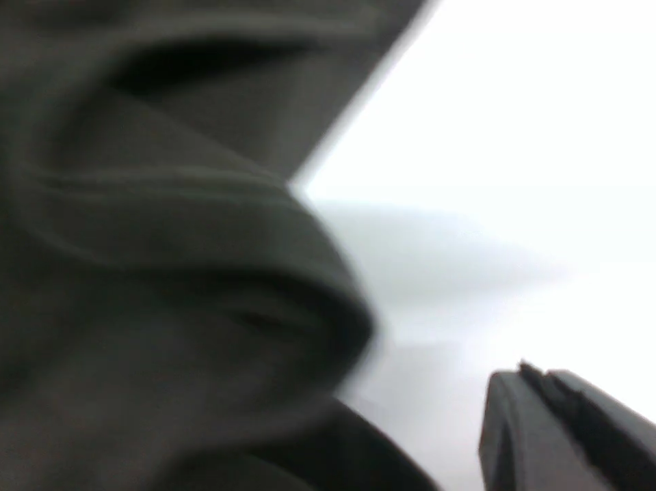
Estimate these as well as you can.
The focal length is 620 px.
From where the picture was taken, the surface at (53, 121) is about 5 inches away.
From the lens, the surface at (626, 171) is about 6 inches away.
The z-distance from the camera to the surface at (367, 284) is 6 inches.
